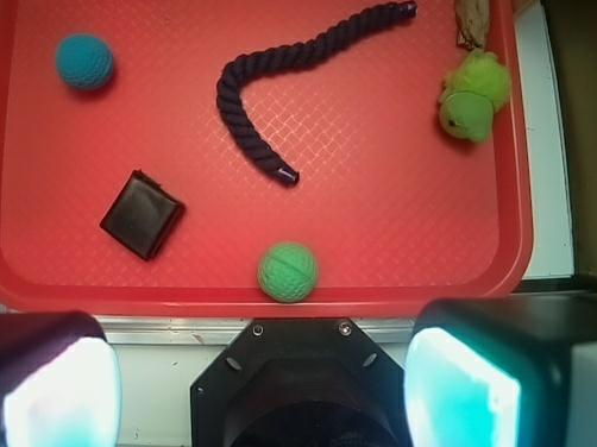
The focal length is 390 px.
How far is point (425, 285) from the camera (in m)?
0.278
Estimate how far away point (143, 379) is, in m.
0.275
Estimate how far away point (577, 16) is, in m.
0.269
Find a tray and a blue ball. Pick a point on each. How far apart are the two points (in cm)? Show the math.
Tray: pixel (360, 226), depth ≈ 28.2 cm
Blue ball: pixel (85, 61), depth ≈ 27.0 cm
Gap in the image plane ≈ 22.7 cm
Depth gap = 28.2 − 27.0 = 1.2 cm
Distance = √(gap in the image plane² + depth gap²) = √(22.7² + 1.2²) = 22.7 cm
